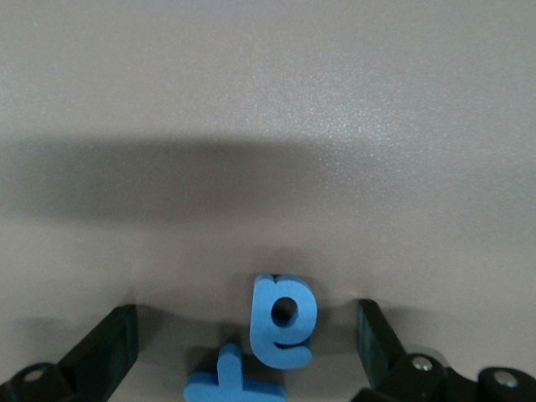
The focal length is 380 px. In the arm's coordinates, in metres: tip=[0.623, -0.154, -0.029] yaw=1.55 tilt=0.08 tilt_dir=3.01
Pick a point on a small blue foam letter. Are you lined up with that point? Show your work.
Small blue foam letter: at (280, 344)
Spot straight below the gripper: (245, 307)
Error right in the image ≈ 0.014 m
Error up in the image ≈ -0.004 m
Image right, in the arm's axes = (cos(yaw), sin(yaw)) = (cos(1.55), sin(1.55)) = (0.021, 1.000)
Image up, in the arm's axes = (-sin(yaw), cos(yaw)) = (-1.000, 0.021)
Move = error right · image right + error up · image up = 0.014 · (0.021, 1.000) + (-0.004) · (-1.000, 0.021) = (0.004, 0.014) m
Goal = tip + move = (0.623, -0.154) + (0.004, 0.014) = (0.627, -0.140) m
Length of the move = √(0.004² + 0.014²) = 0.015 m
Lined up (within 0.02 m)? 0.015 < 0.02, so yes
